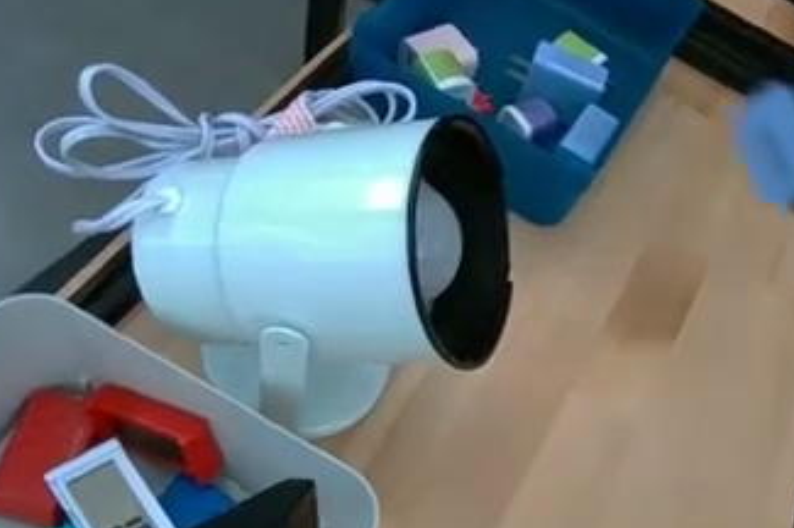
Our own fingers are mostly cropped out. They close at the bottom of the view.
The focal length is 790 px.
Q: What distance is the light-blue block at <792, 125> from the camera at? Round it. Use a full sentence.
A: Seen from the camera, the light-blue block at <792, 125> lies at a depth of 14 inches.
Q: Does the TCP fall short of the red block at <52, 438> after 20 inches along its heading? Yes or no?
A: No.
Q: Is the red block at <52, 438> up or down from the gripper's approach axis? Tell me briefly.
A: The gripper should go down.
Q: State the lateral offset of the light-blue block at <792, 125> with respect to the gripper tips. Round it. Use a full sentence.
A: Centering the tool tip on the light-blue block at <792, 125> calls for a sideways translation of 5 inches right.
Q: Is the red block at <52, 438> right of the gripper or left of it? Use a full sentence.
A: The red block at <52, 438> is positioned to the gripper's left.
